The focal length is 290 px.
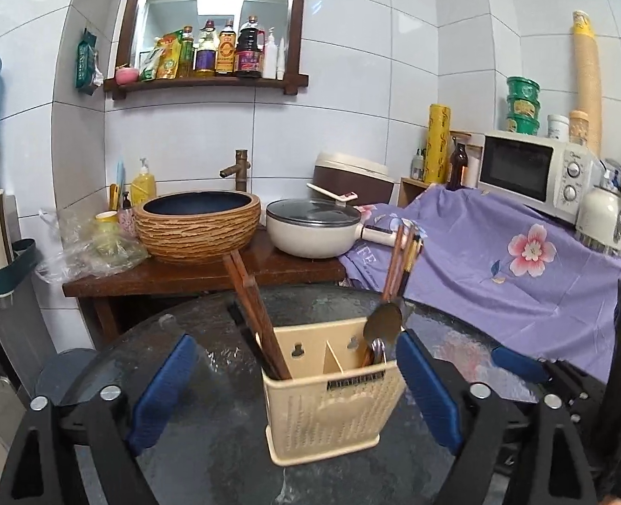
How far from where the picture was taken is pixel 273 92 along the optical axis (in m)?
0.972

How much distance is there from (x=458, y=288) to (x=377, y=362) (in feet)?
1.818

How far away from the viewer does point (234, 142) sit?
3.278 ft

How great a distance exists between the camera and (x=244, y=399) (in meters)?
0.349

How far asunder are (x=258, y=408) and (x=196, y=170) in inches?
35.73

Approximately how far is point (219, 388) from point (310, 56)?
115.4cm

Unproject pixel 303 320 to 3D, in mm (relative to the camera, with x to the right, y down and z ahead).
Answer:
(-12, 131, 547)

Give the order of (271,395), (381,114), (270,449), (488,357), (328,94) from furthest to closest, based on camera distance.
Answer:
(381,114) → (328,94) → (488,357) → (270,449) → (271,395)

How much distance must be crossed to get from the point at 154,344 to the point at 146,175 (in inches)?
27.60

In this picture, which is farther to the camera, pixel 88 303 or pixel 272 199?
pixel 272 199

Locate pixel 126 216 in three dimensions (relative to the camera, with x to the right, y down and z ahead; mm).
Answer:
(-612, -122, 807)

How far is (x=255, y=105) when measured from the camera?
3.186 ft

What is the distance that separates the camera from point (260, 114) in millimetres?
990

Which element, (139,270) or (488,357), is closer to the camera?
(488,357)

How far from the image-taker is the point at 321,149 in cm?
111.9

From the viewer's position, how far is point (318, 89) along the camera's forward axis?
1018mm

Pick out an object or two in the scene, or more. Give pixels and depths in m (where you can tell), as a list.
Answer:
- ribbed basin (200, 226): 0.651 m
- round dark glass table (214, 478)
- microwave (535, 170): 0.695 m
- white pan (311, 226): 0.733 m
- purple flowered cloth (507, 259): 0.720 m
- cream plastic utensil holder (325, 412): 0.227 m

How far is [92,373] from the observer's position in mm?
325
